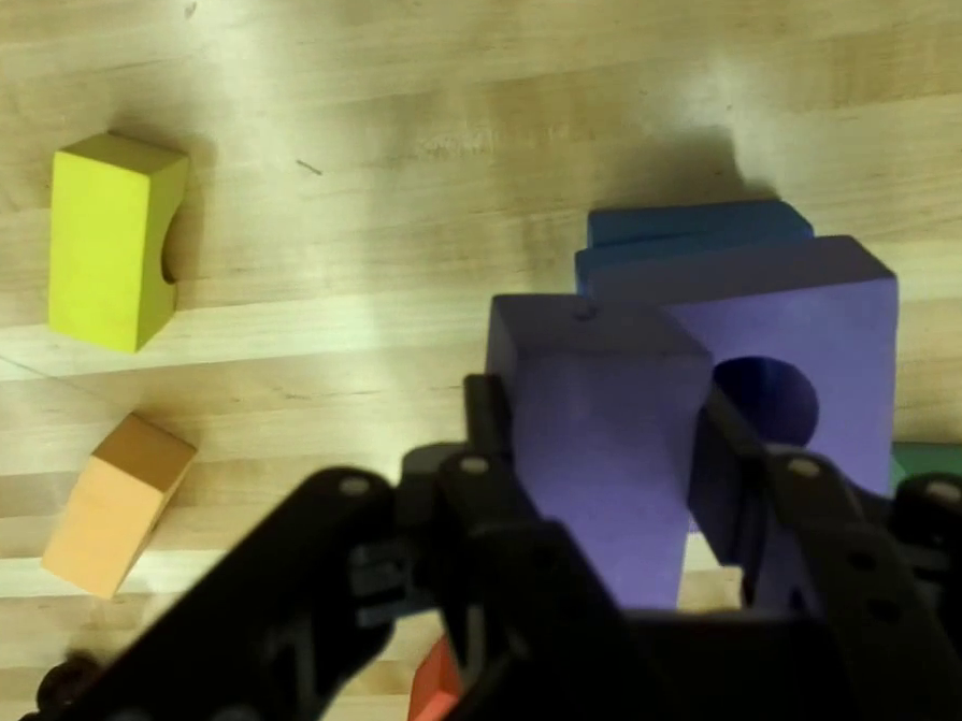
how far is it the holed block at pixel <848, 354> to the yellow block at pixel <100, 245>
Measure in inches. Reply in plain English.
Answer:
The segment joining the holed block at pixel <848, 354> and the yellow block at pixel <100, 245> has a length of 10 inches.
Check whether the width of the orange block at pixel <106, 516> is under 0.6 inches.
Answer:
no
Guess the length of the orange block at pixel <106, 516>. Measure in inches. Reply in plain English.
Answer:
End to end, the orange block at pixel <106, 516> spans about 3 inches.
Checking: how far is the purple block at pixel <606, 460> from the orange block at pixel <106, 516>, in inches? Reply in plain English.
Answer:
The estimated distance from the orange block at pixel <106, 516> to the purple block at pixel <606, 460> is 11 inches.
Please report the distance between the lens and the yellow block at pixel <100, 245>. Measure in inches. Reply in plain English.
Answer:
The distance from the camera to the yellow block at pixel <100, 245> is 12 inches.
